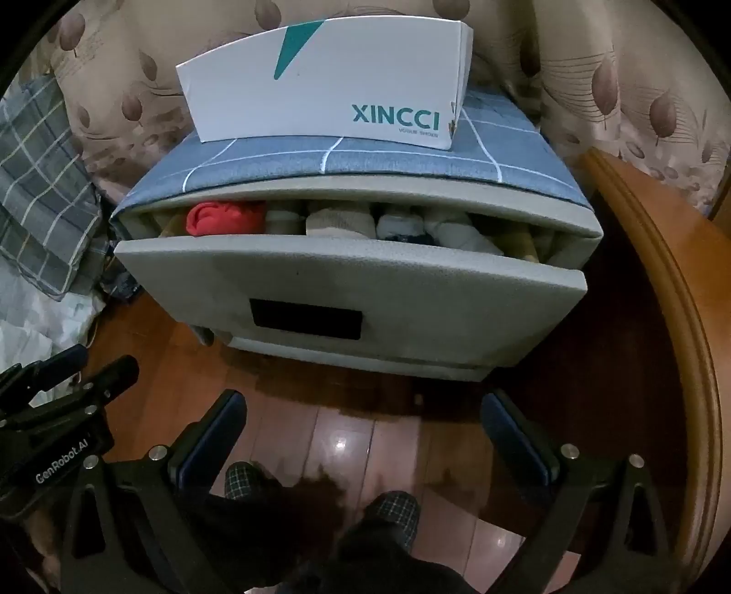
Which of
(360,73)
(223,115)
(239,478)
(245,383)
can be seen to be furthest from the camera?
(245,383)

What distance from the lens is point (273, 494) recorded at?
456 mm

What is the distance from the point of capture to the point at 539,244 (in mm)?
237

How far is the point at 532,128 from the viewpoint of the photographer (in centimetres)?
25.4

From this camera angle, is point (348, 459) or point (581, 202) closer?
point (581, 202)

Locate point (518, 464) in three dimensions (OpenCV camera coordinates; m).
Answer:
(0.050, 0.050, 0.072)

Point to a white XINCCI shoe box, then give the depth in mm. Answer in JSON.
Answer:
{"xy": [328, 87], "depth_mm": 182}

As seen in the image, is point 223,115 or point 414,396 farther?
point 414,396

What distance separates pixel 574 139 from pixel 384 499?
2.164 feet

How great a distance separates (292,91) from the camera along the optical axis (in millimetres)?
192

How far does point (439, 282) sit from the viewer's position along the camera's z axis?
18.6cm

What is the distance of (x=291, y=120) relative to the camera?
0.22 m

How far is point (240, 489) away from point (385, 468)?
0.28m

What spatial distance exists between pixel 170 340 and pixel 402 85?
31.23 inches

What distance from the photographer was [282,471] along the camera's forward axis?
0.48 metres

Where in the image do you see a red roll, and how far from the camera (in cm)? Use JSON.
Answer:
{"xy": [214, 217], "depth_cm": 20.5}

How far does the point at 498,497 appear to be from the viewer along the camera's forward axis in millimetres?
426

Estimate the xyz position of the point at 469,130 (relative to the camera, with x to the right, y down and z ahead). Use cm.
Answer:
(10.9, -18.6, 23.5)

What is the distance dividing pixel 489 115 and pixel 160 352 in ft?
2.92
